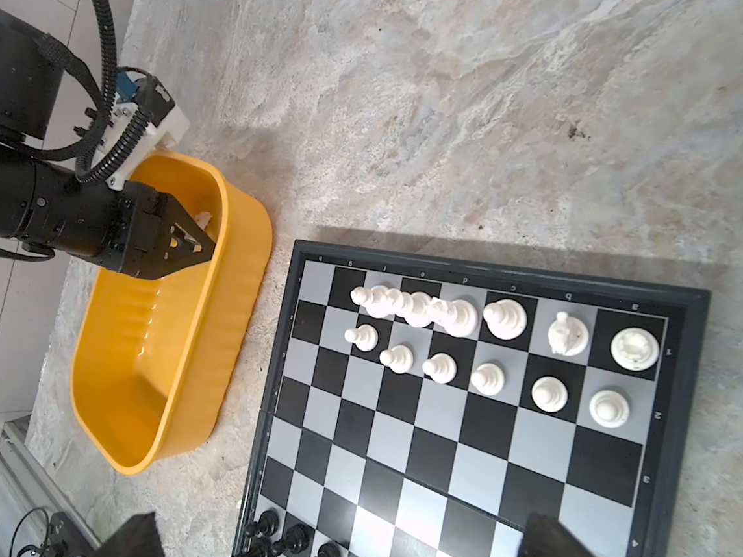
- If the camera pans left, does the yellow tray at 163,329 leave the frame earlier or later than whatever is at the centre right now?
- later
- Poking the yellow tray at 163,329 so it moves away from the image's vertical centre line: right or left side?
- right
